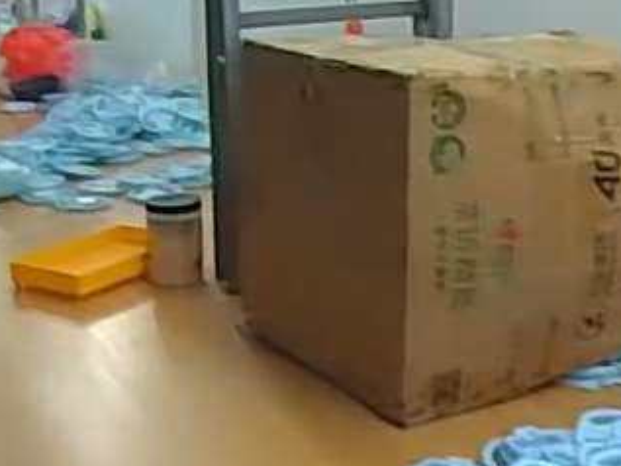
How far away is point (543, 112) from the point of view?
124.3 centimetres

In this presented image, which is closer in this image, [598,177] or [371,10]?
[598,177]

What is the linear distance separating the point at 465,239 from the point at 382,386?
0.184 metres

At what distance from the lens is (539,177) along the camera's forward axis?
1.243 metres

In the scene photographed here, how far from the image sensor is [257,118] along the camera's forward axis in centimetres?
146.9

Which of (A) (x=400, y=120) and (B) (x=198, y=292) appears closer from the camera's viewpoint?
(A) (x=400, y=120)

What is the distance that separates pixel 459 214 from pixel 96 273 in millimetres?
725

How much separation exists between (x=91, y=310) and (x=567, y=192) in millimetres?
795

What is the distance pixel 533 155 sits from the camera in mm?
1236

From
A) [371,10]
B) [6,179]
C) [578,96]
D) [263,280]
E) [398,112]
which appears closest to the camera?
[398,112]

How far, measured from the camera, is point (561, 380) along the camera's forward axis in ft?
4.556

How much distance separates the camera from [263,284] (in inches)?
60.09

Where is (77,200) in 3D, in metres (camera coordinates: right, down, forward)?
(-0.473, -0.066, 2.356)

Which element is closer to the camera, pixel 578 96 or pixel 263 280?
pixel 578 96

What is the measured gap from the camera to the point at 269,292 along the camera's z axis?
4.969 feet

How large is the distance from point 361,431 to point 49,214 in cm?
109.1

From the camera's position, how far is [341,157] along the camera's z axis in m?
1.315

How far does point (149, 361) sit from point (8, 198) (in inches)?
33.19

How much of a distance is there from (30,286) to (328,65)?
692mm

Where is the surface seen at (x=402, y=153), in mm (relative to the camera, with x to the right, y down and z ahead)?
(94, -81, 1184)

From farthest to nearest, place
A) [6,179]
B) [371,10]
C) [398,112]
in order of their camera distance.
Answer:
[6,179], [371,10], [398,112]

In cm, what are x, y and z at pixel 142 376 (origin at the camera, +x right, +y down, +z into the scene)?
(-23.0, 19.6, 159.3)

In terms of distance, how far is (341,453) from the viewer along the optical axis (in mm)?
1376
